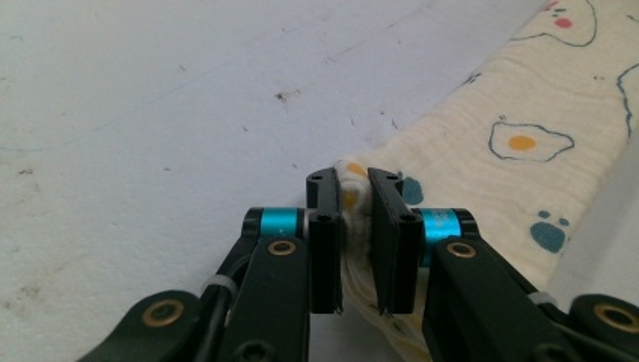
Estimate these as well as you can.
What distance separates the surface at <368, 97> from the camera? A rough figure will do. 0.17 metres
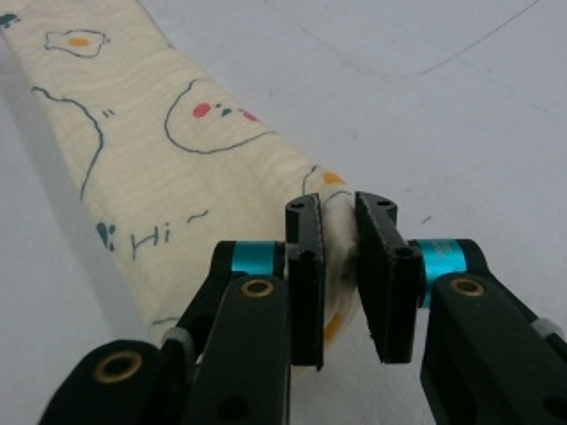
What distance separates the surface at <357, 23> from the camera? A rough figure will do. 0.21 metres
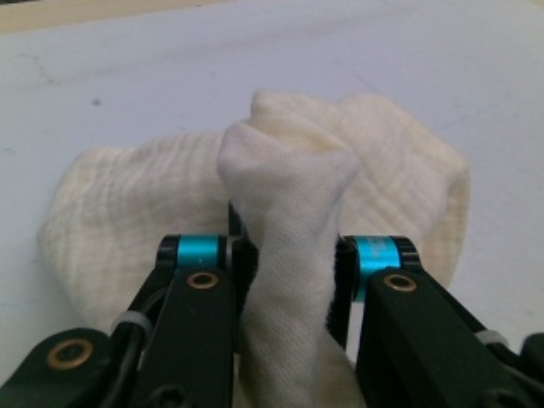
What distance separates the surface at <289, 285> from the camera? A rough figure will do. 0.07 metres
